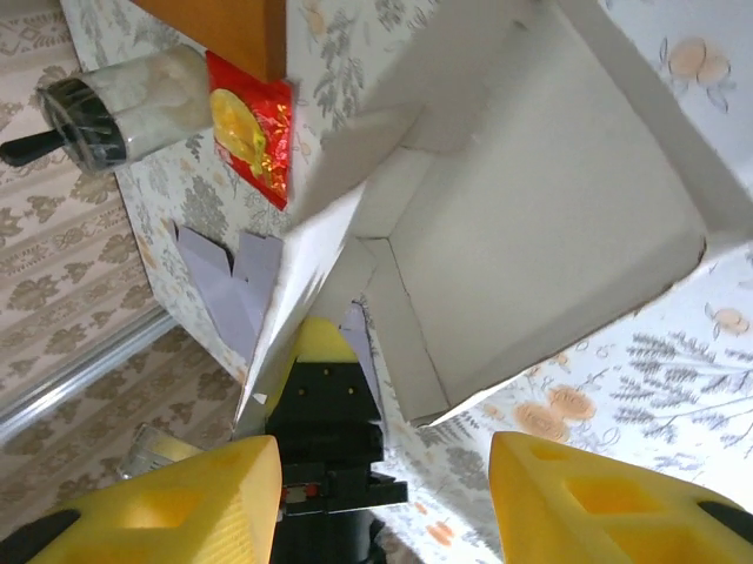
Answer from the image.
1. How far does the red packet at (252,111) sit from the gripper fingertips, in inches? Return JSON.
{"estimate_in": 11.2}
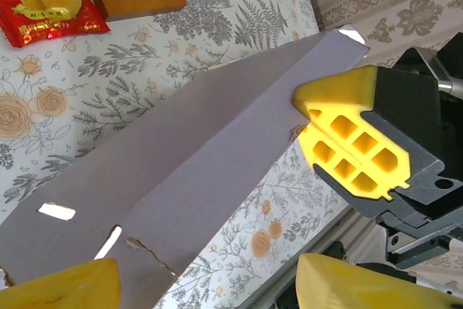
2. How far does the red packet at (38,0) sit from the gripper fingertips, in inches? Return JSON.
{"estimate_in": 12.7}
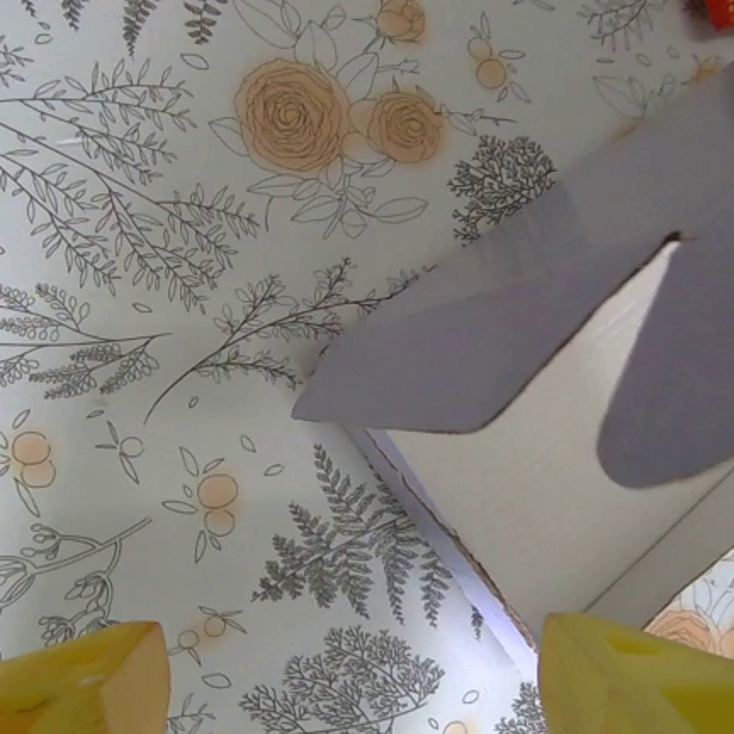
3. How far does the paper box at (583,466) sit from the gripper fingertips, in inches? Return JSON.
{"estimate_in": 7.2}
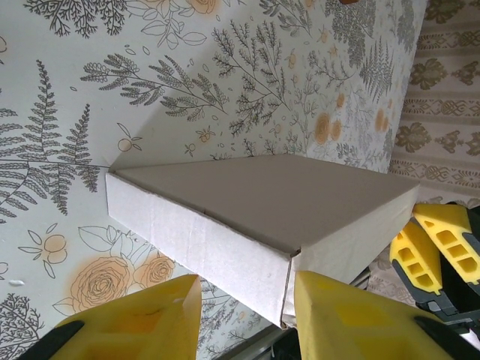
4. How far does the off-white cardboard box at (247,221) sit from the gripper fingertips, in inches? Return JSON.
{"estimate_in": 1.3}
